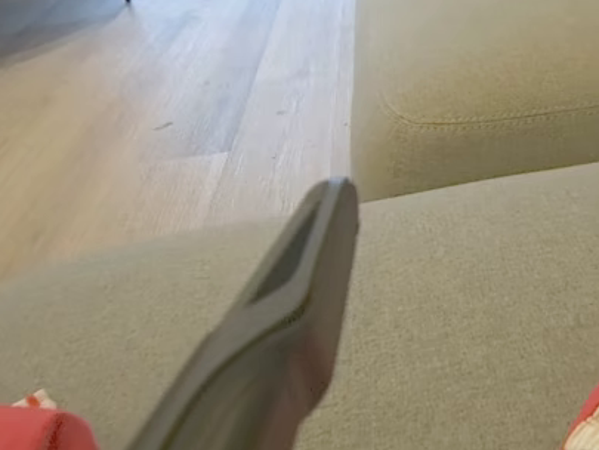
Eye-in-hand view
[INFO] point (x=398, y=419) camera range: 305 mm.
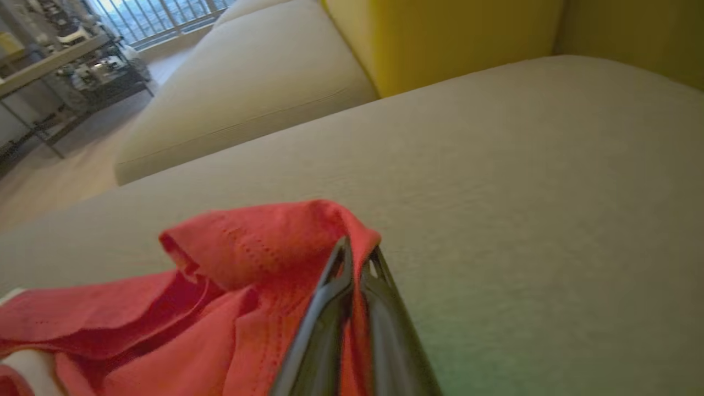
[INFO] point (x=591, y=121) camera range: 238 mm.
